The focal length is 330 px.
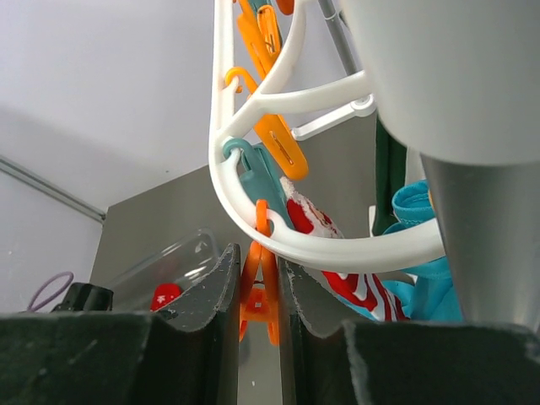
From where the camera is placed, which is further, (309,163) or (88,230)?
(88,230)

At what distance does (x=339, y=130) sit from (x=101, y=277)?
779mm

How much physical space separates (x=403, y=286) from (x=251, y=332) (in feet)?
0.984

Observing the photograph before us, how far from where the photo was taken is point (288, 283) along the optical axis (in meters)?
0.098

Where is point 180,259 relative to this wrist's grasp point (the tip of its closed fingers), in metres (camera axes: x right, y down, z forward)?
(-0.205, 0.106, 0.620)

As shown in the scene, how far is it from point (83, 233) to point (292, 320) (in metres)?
1.164

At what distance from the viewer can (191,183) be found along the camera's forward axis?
0.965 m

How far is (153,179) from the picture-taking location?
3.296 feet

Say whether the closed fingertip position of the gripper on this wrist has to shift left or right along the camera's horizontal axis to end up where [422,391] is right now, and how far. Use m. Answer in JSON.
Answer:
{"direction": "right", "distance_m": 0.017}

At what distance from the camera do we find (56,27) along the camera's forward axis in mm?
609

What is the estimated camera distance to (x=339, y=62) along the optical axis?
706 millimetres

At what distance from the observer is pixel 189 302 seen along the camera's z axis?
0.084 metres

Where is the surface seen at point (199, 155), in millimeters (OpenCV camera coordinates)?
(-199, -140, 933)

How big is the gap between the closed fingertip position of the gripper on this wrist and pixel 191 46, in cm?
63.4

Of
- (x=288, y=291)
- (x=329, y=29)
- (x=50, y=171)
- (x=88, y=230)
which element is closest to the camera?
(x=288, y=291)

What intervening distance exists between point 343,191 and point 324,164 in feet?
0.302

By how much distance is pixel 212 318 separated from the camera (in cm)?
7.1

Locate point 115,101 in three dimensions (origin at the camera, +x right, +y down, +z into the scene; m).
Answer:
(-0.356, -0.239, 0.755)

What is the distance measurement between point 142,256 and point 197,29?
1.954 feet

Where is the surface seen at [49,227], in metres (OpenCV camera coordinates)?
(-0.653, 0.065, 0.968)

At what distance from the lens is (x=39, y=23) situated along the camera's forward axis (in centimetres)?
60.1

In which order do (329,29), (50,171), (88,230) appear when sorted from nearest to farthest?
(329,29), (50,171), (88,230)

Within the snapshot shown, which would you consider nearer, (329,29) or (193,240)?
(329,29)

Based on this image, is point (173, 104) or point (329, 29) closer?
point (329, 29)

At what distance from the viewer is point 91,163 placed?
0.921m

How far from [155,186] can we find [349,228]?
64.9 cm

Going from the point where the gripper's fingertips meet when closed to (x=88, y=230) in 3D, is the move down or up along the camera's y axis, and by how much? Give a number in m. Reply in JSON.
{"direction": "down", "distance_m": 0.064}
